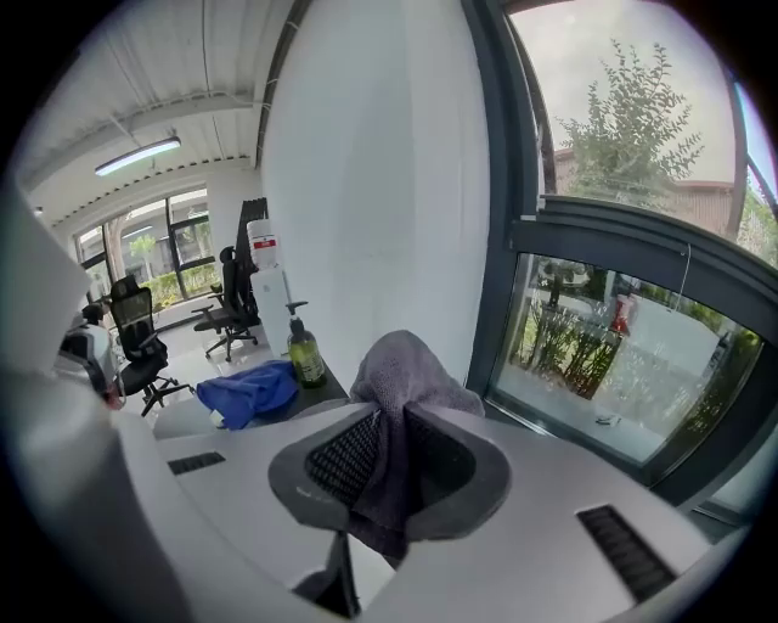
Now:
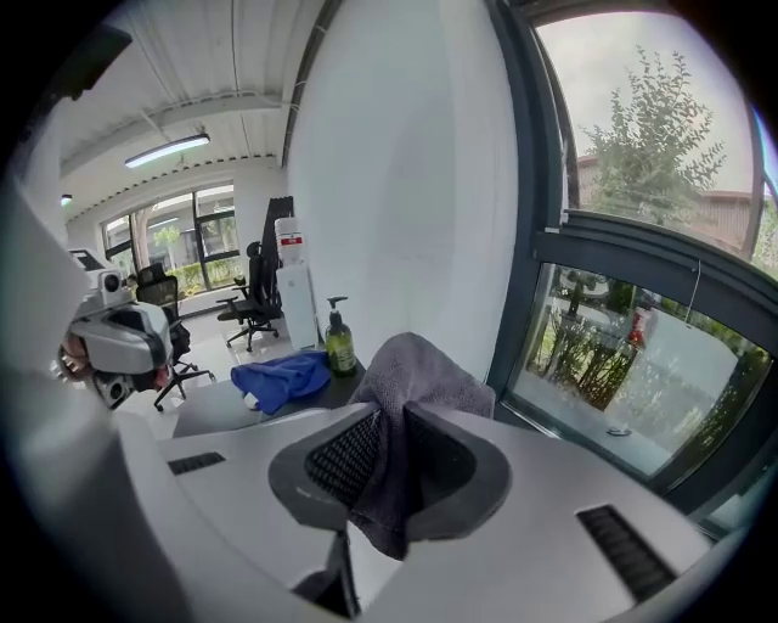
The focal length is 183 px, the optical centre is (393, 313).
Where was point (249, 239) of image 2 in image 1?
[223, 244]
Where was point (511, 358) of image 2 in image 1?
[492, 352]
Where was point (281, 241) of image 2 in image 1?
[254, 245]
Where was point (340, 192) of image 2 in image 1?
[306, 190]
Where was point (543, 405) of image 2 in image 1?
[529, 399]
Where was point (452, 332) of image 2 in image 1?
[423, 334]
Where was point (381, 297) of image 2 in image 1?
[349, 298]
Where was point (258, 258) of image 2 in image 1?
[232, 264]
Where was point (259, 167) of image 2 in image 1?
[233, 169]
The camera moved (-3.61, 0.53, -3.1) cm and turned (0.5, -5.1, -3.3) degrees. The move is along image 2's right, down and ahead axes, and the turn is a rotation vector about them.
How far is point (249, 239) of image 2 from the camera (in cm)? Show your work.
Match in image 1: (223, 244)
Lens distortion: too large to triangulate
Depth by eye ~ 284.5 cm
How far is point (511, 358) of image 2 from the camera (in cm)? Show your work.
Match in image 1: (492, 352)
Lens distortion: too large to triangulate
Depth by eye ~ 51.7 cm
